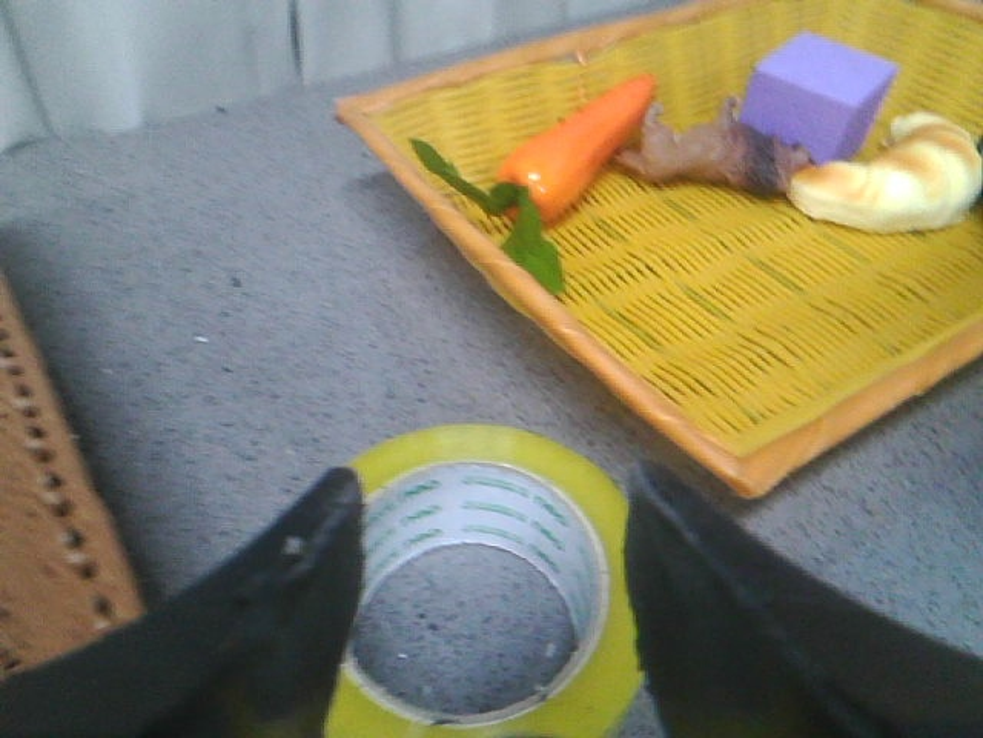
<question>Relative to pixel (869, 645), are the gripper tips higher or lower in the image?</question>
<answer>Higher.</answer>
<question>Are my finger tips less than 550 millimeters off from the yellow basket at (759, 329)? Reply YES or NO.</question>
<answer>YES.</answer>
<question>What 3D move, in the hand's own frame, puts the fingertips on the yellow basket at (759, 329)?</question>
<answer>131 millimeters to the right, 51 millimeters down and 241 millimeters forward.</answer>
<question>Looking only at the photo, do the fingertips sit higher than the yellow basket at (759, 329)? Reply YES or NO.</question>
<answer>NO.</answer>
